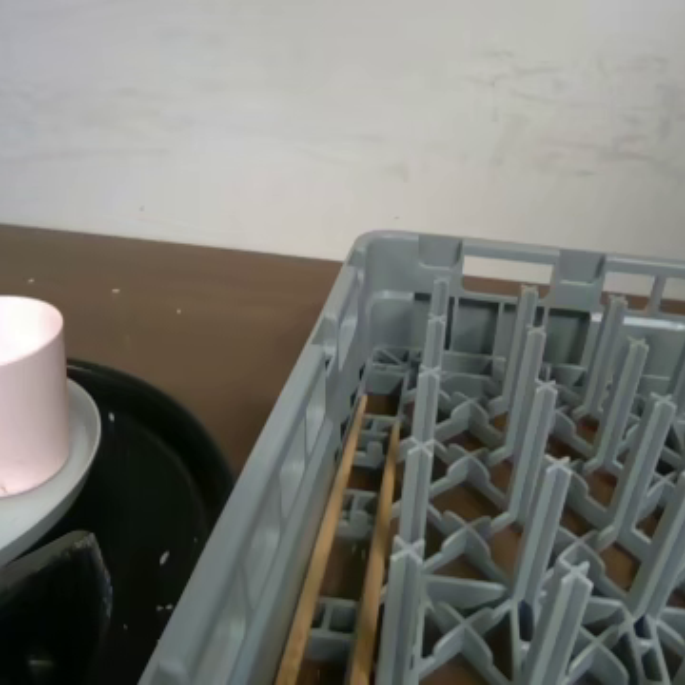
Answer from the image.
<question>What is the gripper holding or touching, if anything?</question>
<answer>The gripper doesn't appear to be holding anything, as only a dark part that may be its finger shows at the lower left.</answer>
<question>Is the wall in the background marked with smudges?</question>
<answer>Yes, it has faint grey smudges.</answer>
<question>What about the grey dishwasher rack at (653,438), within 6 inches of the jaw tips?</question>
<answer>No.</answer>
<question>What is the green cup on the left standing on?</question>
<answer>The cup is pale pink, not green; it's on a light-coloured dish.</answer>
